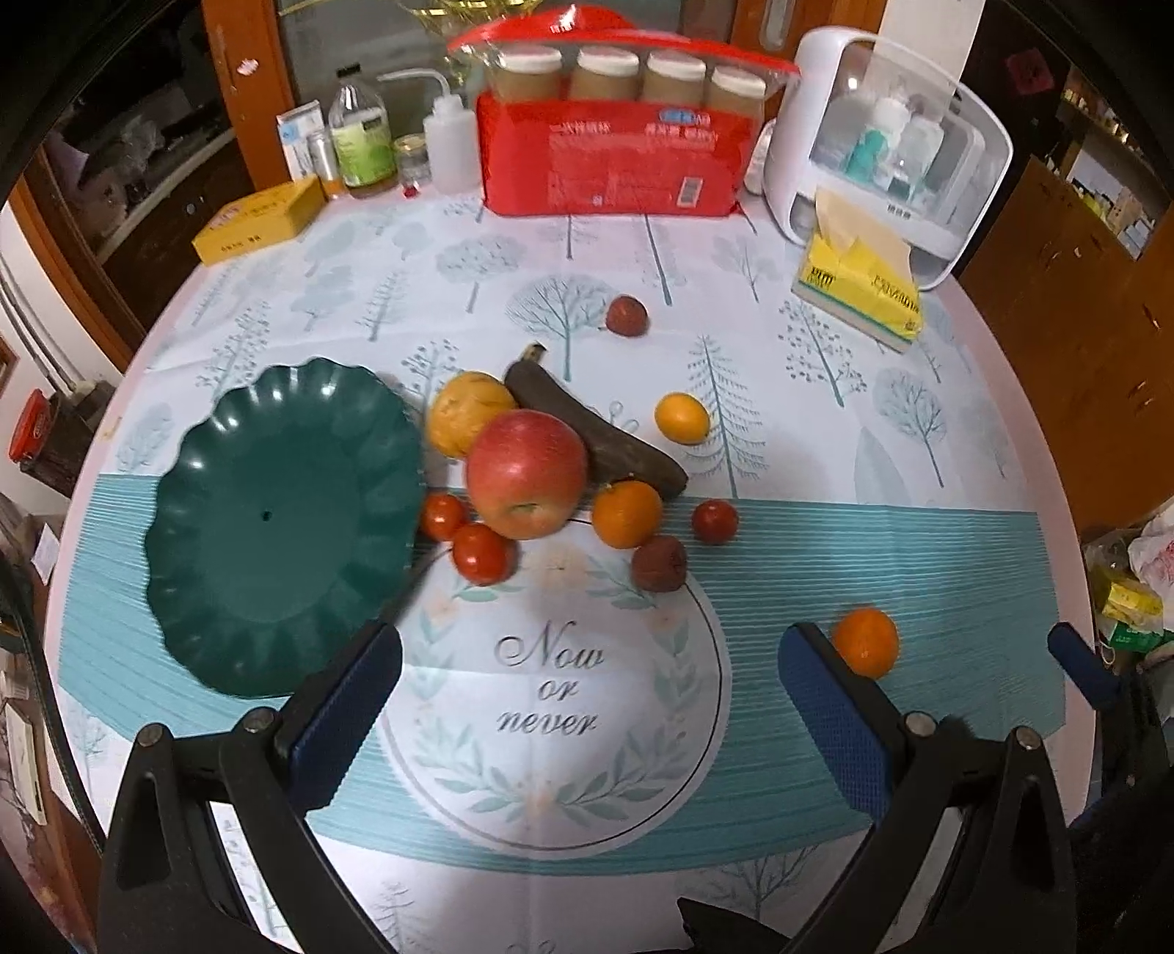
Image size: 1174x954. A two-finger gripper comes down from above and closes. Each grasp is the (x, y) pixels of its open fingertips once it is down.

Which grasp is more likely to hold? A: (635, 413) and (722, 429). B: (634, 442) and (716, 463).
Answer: A

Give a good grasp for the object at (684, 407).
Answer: [[638, 417], [718, 435]]

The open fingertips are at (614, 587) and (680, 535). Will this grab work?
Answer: Yes

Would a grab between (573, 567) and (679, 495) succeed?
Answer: Yes

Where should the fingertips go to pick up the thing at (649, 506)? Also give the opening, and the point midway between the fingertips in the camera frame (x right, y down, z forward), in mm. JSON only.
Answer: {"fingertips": [[600, 578], [676, 506]], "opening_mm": 64, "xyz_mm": [32, 25, 259]}

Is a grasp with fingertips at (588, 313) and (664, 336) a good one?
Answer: Yes

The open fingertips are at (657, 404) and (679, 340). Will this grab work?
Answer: No

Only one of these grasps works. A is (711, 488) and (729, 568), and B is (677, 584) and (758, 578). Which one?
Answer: A

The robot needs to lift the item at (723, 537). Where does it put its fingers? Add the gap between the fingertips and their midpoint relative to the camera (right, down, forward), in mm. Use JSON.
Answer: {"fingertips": [[707, 488], [712, 571]], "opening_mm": 55, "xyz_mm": [77, 18, 267]}

